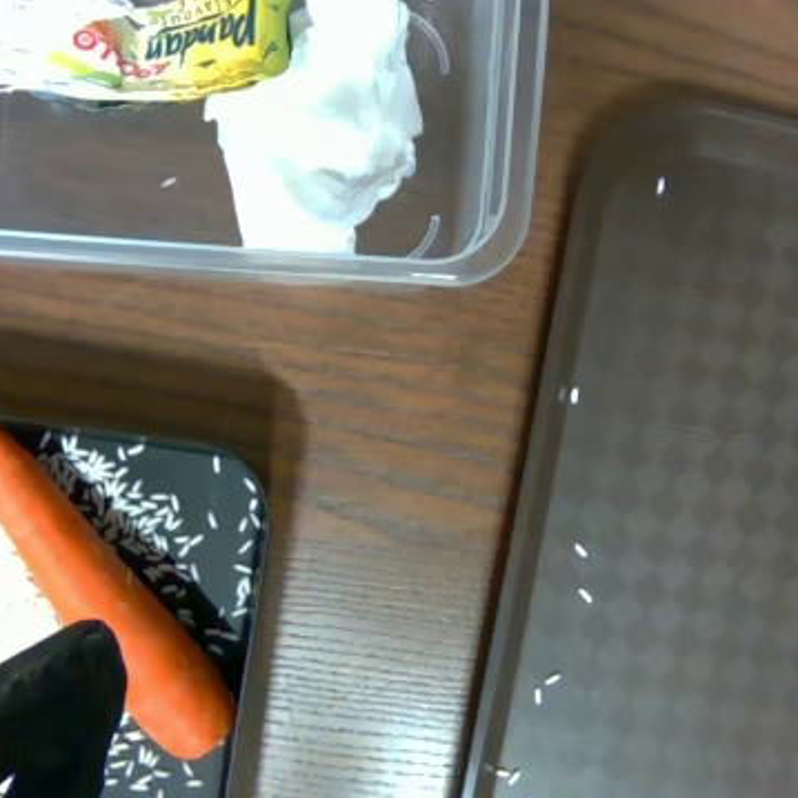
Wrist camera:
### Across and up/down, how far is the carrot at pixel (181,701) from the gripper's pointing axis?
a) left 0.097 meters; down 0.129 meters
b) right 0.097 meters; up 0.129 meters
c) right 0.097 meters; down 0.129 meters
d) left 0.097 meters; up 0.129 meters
a

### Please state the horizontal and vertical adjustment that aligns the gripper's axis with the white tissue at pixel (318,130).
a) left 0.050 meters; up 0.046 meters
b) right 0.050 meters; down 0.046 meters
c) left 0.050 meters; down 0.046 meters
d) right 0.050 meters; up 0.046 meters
a

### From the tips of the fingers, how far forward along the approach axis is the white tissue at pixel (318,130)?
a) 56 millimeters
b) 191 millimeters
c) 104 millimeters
b

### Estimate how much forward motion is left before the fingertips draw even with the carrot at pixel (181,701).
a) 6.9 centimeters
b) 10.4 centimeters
b

